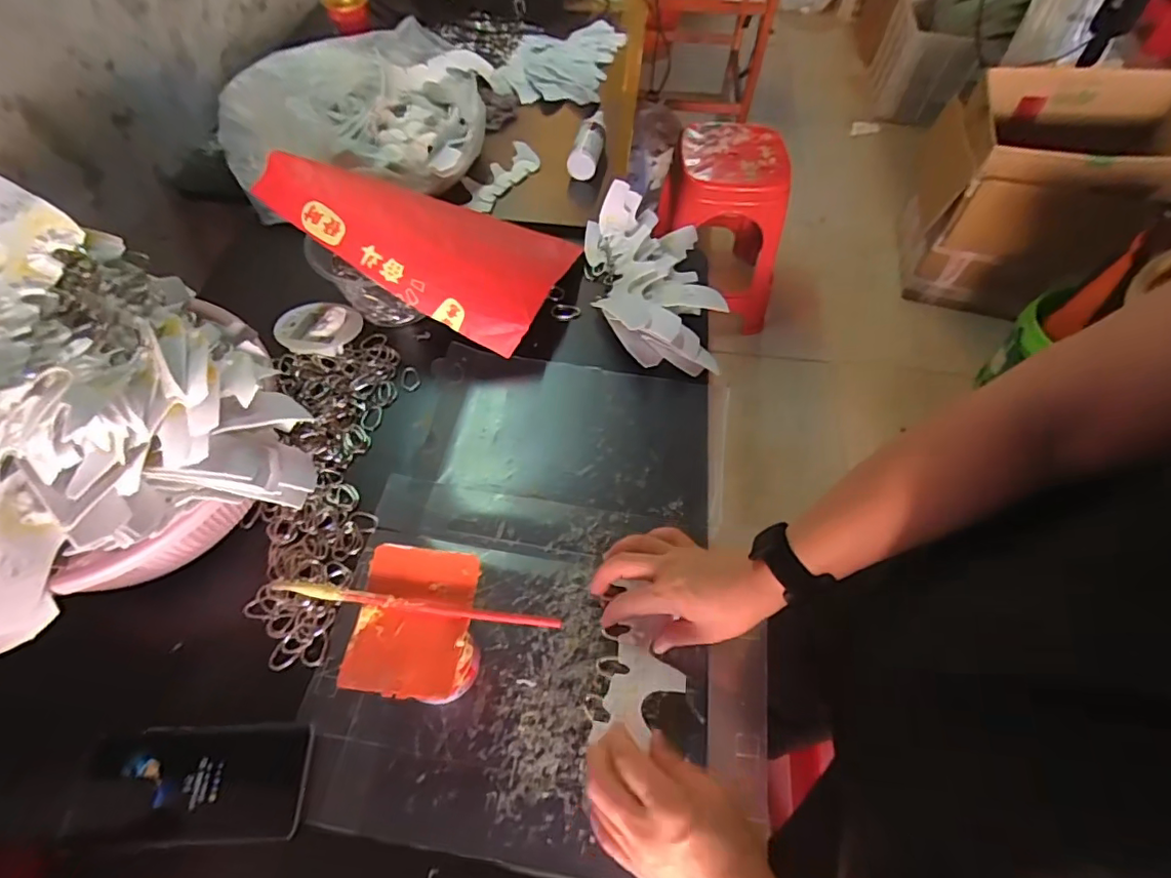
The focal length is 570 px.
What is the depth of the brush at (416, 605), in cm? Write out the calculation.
Edges: (271, 585), (563, 625)
Real size across the line of sight ≈ 21.0 cm
Size in pixels = √((563 − 271)² + (625 − 585)²) = 295 px
Distance from the camera = focal length × real size ÷ size in pixels = 570 × 21.0 ÷ 295 = 40.6 cm
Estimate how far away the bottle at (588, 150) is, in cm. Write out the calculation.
Edges: (601, 109), (576, 181)
Real size across the line of sight ≈ 10.5 cm
Size in pixels = √((601 − 576)² + (181 − 109)²) = 76 px
Distance from the camera = focal length × real size ÷ size in pixels = 570 × 10.5 ÷ 76 = 78.8 cm
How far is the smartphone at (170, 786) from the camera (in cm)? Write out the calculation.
Edges: (75, 788), (306, 783)
Real size across the line of sight ≈ 16.5 cm
Size in pixels = √((306 − 75)² + (788 − 783)²) = 231 px
Distance from the camera = focal length × real size ÷ size in pixels = 570 × 16.5 ÷ 231 = 40.7 cm
